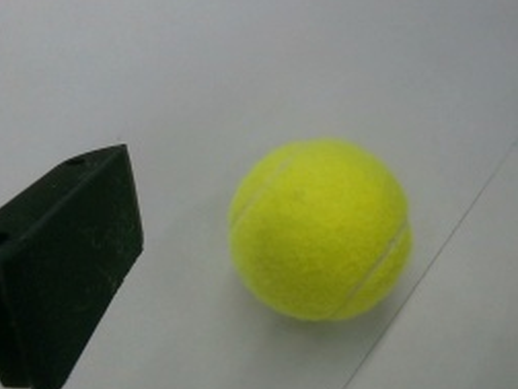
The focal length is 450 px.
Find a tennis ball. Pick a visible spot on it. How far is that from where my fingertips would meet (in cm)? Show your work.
Where the fingertips would meet: pixel (336, 184), depth ≈ 10.8 cm
Tennis ball: pixel (321, 239), depth ≈ 13.5 cm
Forward = object depth - fingertip depth = 13.5 - 10.8 = 2.7 cm
Right of the fingertips ≈ -0.3 cm
Down from the fingertips ≈ 1.5 cm
Straight-line distance = sqrt(forward^2 + right^2 + down^2) = sqrt(2.7^2 + (-0.3)^2 + 1.5^2) = 3.1 cm
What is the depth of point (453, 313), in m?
0.188
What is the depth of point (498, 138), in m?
0.239
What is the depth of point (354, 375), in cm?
17.2
